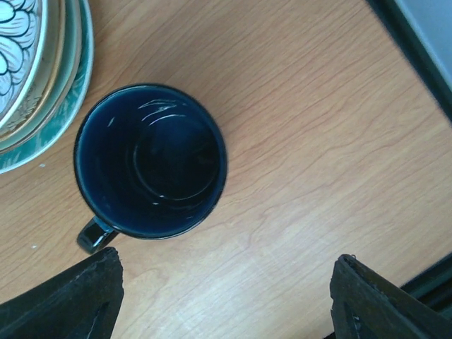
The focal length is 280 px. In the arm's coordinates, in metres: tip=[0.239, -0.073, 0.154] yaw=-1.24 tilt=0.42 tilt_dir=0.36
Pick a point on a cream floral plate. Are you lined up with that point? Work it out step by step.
Cream floral plate: at (14, 49)
Where the gripper would land: (232, 195)
Offset right in the picture ≈ -0.151 m
Offset up in the picture ≈ 0.110 m
Picture right, in the arm's axes = (cos(yaw), sin(yaw)) = (cos(-1.24), sin(-1.24)) = (0.325, -0.946)
Picture up, in the arm's axes = (-sin(yaw), cos(yaw)) = (0.946, 0.325)
Move = offset right × picture right + offset up × picture up = -0.151 × (0.325, -0.946) + 0.110 × (0.946, 0.325) = (0.055, 0.179) m
New position = tip + move = (0.239, -0.073) + (0.055, 0.179) = (0.294, 0.106) m
Length of the move = √(0.055² + 0.179²) = 0.187 m
Lined up (within 0.02 m)? 0.187 ≥ 0.02, so no
